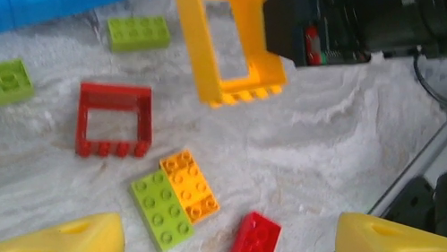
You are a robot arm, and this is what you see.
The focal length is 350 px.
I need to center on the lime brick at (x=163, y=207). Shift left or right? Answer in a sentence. In the photo, the lime brick at (x=163, y=207) is found to the left of the gripper.
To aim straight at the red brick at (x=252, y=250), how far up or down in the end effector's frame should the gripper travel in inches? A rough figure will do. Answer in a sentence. In the gripper's own frame, the red brick at (x=252, y=250)'s up/down displacement from the approach line is 7 in down.
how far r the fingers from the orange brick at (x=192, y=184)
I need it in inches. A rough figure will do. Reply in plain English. Distance from the fingertips to the orange brick at (x=192, y=184): 9 in.
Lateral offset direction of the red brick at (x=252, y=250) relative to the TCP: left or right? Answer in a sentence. With the gripper as reference, the red brick at (x=252, y=250) sits to the right.
